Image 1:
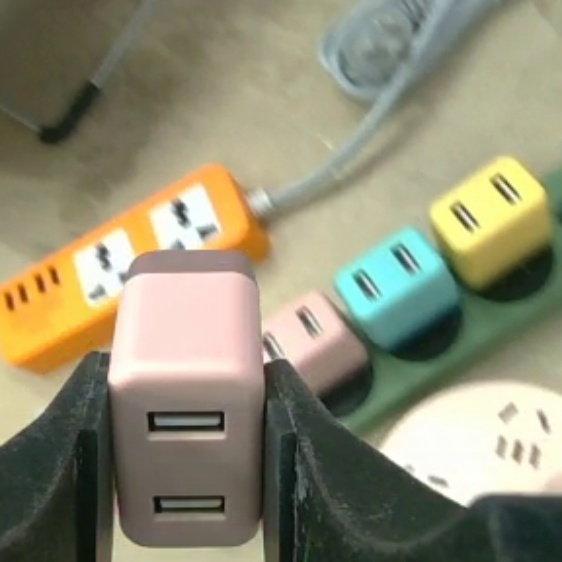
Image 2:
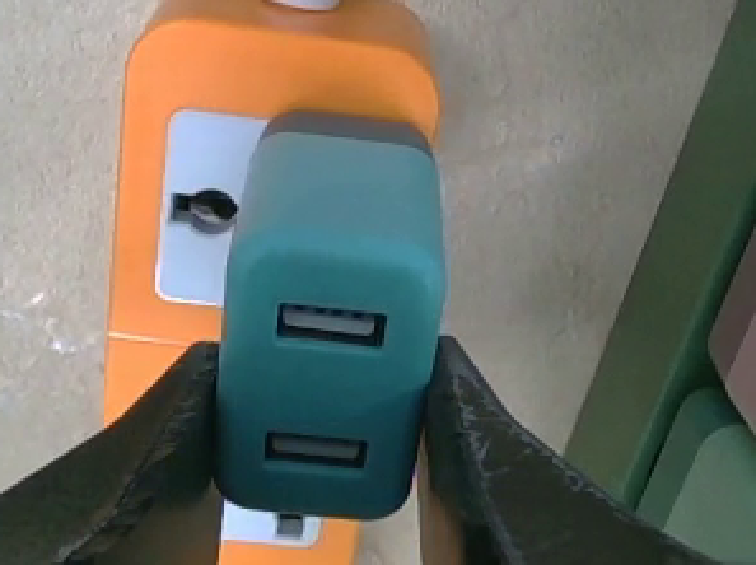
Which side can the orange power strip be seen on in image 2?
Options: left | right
left
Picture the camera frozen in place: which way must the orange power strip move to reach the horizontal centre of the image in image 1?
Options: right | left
right
